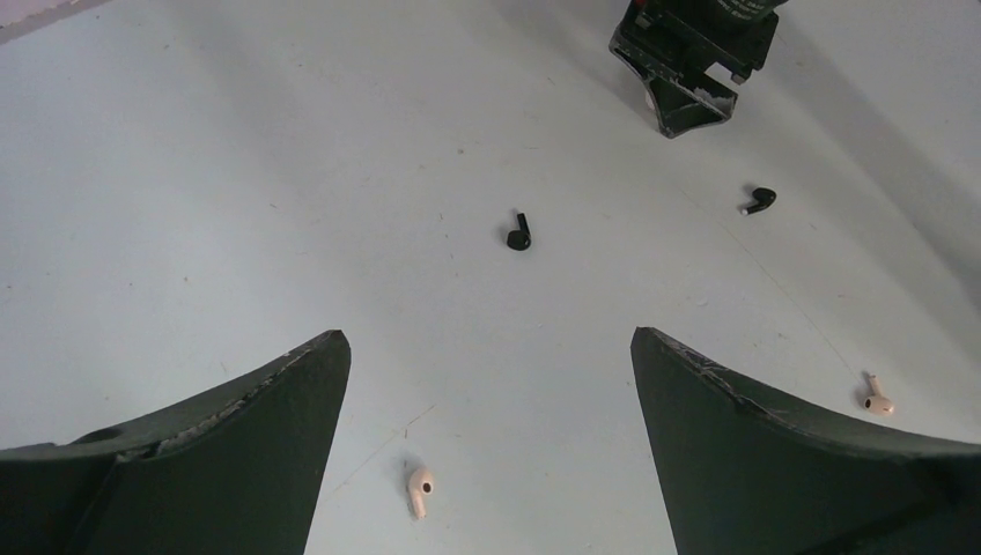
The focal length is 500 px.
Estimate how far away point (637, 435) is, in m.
0.356
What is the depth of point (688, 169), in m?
0.420
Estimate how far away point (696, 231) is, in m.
0.406
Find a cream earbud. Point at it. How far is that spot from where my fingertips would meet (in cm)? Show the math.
Where the fingertips would meet: at (488, 342), depth ≈ 14.9 cm
Cream earbud: at (420, 480), depth ≈ 31.3 cm
Forward = object depth − fingertip depth = 31.3 − 14.9 = 16.4 cm
Right of the fingertips ≈ -4.5 cm
Down from the fingertips ≈ 10.8 cm
Total distance = √(forward² + right² + down²) = √(16.4² + (-4.5)² + 10.8²) = 20.1 cm
